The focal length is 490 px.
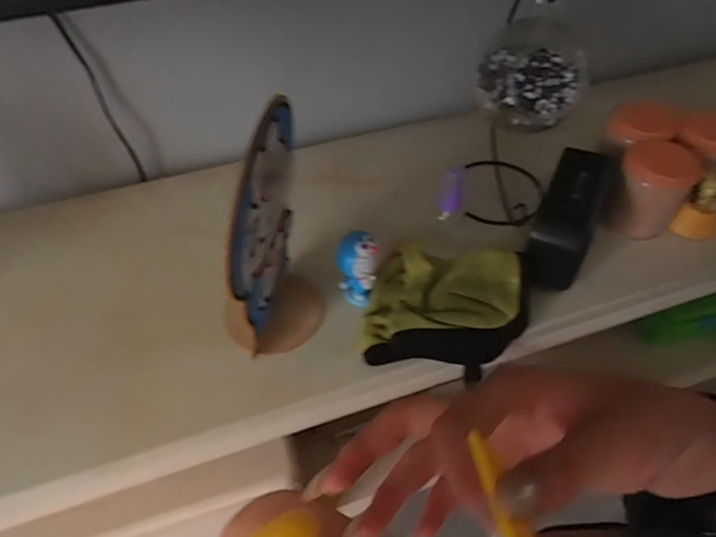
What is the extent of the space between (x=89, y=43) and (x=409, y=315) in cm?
40.5

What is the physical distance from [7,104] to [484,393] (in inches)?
22.10

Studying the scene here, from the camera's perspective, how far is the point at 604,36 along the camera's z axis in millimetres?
696

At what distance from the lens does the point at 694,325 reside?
77.9 cm

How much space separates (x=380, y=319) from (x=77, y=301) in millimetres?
288

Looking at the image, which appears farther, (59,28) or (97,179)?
(97,179)

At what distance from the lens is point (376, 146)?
59.1 cm

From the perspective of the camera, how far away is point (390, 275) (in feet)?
1.51

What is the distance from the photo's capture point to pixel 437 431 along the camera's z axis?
0.19 m

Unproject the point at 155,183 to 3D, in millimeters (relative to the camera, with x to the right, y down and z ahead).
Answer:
(-225, -95, 547)

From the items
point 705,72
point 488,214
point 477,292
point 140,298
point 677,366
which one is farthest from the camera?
point 677,366

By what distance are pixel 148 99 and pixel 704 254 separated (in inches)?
24.12

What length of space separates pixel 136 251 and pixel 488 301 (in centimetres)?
33.9

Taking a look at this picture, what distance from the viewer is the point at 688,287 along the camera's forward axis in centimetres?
49.0

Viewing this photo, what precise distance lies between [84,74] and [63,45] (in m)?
0.03

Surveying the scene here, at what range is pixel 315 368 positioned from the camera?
416 millimetres

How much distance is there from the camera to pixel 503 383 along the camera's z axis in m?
0.20

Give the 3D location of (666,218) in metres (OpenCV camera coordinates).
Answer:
(0.307, -0.049, 0.488)

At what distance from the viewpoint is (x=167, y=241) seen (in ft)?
1.60

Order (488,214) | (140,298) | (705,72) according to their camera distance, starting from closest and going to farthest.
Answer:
1. (140,298)
2. (488,214)
3. (705,72)

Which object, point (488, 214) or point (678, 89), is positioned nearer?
point (488, 214)

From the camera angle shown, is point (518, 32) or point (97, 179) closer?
point (518, 32)

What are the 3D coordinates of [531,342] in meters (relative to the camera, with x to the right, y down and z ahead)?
(0.159, 0.068, 0.448)
